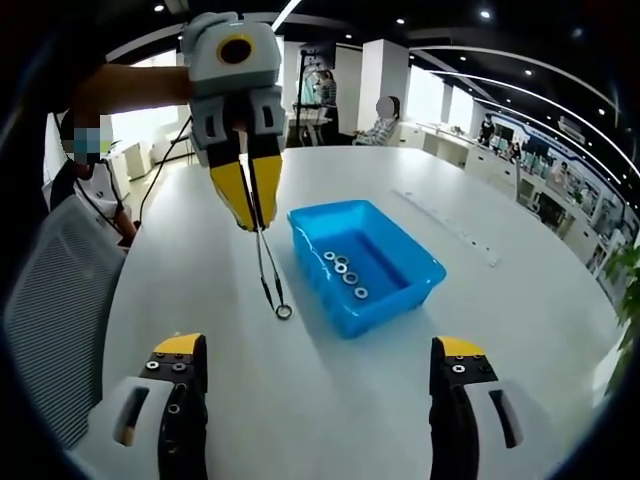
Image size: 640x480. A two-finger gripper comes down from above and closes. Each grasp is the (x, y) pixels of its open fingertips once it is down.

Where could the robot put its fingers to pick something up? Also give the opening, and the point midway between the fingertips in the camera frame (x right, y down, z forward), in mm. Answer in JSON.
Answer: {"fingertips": [[294, 274], [328, 263]], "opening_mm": 40, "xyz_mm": [-10, 26, 226]}

